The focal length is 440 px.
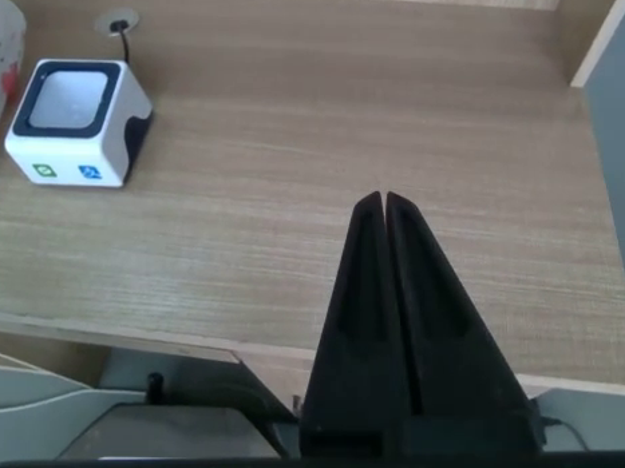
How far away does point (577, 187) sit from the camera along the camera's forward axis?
417mm

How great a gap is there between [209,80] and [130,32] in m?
0.153

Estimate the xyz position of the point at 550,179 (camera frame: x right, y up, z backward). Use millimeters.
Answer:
(241, 55, -423)

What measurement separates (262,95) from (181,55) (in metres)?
0.131

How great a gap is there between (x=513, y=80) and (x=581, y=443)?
0.847m

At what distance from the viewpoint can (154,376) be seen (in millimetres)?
1084

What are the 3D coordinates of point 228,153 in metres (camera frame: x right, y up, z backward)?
(-0.088, 0.086, -0.469)

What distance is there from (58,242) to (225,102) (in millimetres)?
226

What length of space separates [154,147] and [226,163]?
85 millimetres

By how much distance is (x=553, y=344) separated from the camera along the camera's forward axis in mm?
343

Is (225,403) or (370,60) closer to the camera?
(370,60)

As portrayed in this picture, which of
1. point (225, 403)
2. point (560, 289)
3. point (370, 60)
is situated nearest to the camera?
point (560, 289)

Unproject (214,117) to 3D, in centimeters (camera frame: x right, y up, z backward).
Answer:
(-10.9, 13.2, -49.7)

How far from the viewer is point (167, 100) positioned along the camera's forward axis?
1.688ft

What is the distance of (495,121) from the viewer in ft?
1.526

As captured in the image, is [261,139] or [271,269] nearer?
[271,269]

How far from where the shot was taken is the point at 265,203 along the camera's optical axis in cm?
43.3

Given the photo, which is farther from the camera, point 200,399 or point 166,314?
point 200,399

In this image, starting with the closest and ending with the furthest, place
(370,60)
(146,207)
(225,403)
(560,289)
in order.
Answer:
(560,289) < (146,207) < (370,60) < (225,403)

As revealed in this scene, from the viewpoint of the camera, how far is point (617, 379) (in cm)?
32.7

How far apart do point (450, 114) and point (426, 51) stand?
0.107 meters

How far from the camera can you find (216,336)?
1.218 feet

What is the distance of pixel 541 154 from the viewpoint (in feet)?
1.439
